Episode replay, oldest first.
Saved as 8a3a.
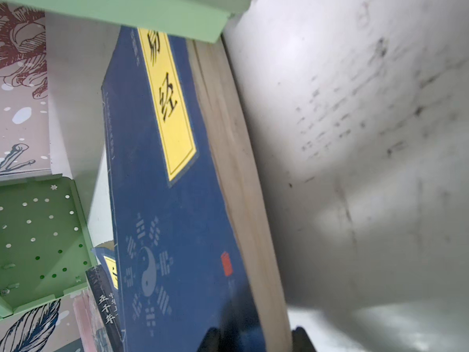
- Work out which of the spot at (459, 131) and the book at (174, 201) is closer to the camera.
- the spot at (459, 131)
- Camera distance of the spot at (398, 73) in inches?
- roughly 2.5 inches
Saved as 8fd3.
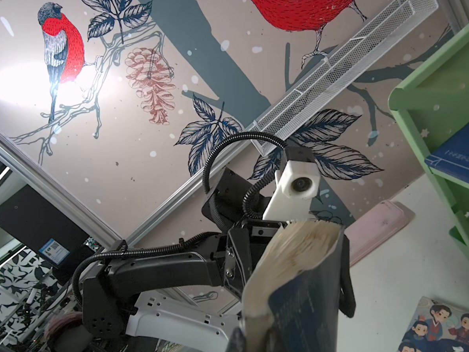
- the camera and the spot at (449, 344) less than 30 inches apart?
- yes
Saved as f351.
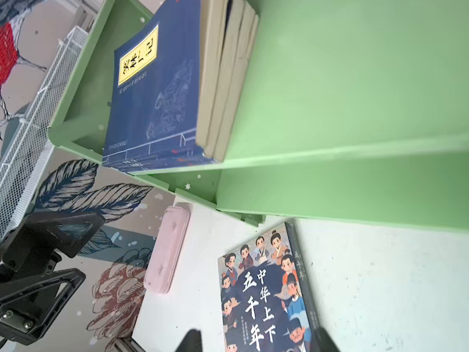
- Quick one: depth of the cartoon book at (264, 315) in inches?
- roughly 16.2 inches
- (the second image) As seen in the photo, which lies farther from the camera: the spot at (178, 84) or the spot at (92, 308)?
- the spot at (178, 84)
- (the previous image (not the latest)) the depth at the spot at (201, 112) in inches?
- roughly 27.2 inches
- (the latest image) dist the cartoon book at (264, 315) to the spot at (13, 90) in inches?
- roughly 26.8 inches
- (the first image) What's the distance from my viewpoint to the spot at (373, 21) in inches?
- roughly 2.6 inches
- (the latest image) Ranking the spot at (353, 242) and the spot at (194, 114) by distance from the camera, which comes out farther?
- the spot at (353, 242)
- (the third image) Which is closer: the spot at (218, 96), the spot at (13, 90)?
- the spot at (218, 96)
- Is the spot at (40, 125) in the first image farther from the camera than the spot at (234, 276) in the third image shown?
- yes
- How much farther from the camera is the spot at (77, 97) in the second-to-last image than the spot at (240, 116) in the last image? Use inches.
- 18.9 inches
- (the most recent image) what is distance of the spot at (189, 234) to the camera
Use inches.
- roughly 26.8 inches
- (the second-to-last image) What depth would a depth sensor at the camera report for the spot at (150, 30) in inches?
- roughly 25.3 inches
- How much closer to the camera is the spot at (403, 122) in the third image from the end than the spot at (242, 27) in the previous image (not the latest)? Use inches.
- 22.4 inches
